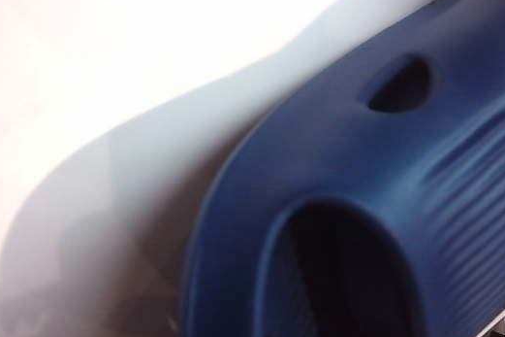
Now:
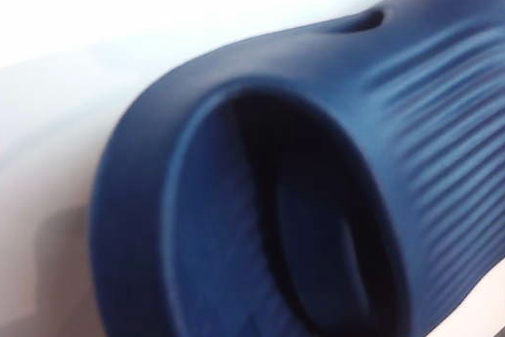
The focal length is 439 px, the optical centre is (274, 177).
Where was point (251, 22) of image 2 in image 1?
out of view
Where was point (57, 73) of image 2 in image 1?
out of view
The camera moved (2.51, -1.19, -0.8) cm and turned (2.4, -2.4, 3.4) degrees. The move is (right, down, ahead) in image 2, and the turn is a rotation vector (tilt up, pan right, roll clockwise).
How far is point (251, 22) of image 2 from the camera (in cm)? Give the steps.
In image 1: out of view, so can't triangulate
Depth ≈ 17.9 cm
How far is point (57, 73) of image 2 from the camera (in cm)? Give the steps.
In image 1: out of view, so can't triangulate
Depth ≈ 13.2 cm
